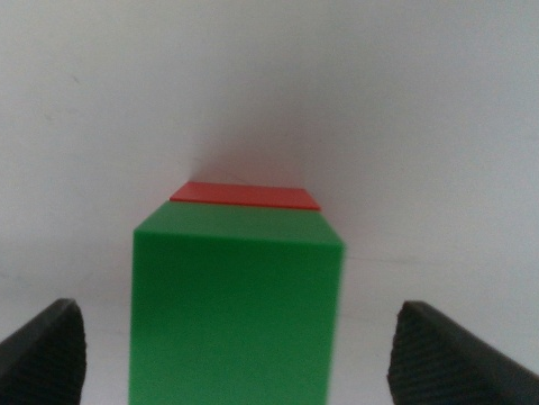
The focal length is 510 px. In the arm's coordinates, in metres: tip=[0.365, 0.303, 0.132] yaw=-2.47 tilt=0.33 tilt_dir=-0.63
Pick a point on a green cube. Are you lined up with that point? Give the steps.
Green cube: pixel (236, 303)
Spot straight below the gripper: (234, 339)
Offset right in the image ≈ 0.000 m
Offset up in the image ≈ 0.010 m
Image right, in the arm's axes = (cos(yaw), sin(yaw)) = (cos(-2.47), sin(-2.47)) = (-0.783, -0.622)
Image up, in the arm's axes = (-sin(yaw), cos(yaw)) = (0.622, -0.783)
Move = offset right × image right + offset up × image up = 0.000 × (-0.783, -0.622) + 0.010 × (0.622, -0.783) = (0.006, -0.008) m
Goal = tip + move = (0.365, 0.303) + (0.006, -0.008) = (0.371, 0.295) m
Distance to move = √(0.006² + (-0.008)²) = 0.010 m
Lined up (within 0.02 m)? 0.010 < 0.02, so yes
